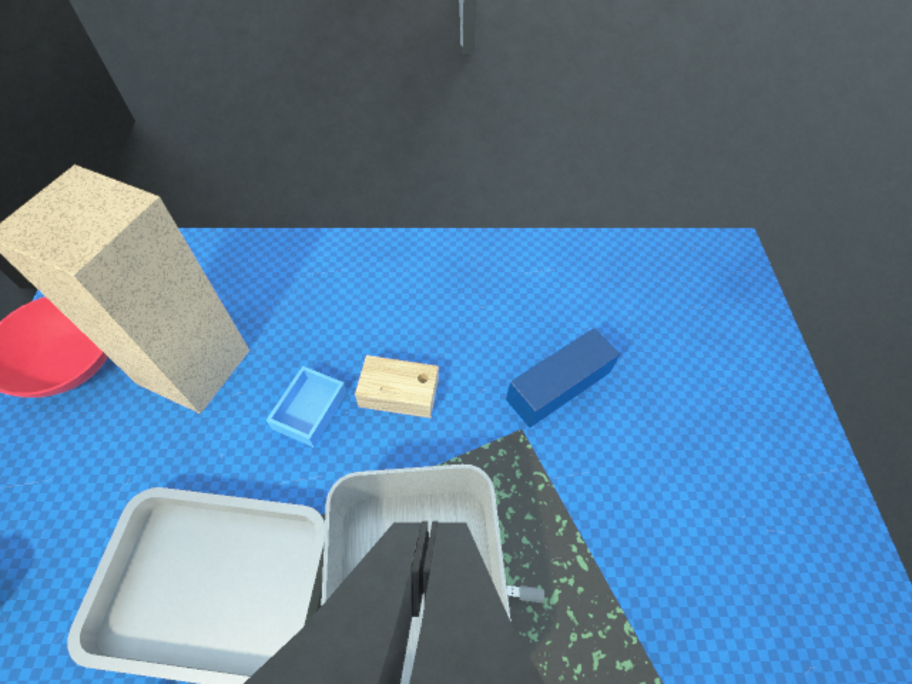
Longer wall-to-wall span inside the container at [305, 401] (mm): 63 millimeters
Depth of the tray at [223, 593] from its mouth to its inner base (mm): 25 millimeters
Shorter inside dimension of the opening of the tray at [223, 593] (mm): 127 millimeters
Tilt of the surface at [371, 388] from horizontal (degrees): 1 degree
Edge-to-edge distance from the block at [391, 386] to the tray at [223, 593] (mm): 122 millimeters
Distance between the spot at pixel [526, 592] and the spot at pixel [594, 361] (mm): 241 millimeters
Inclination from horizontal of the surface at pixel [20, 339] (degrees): 53 degrees
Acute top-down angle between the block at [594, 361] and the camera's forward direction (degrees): 53 degrees
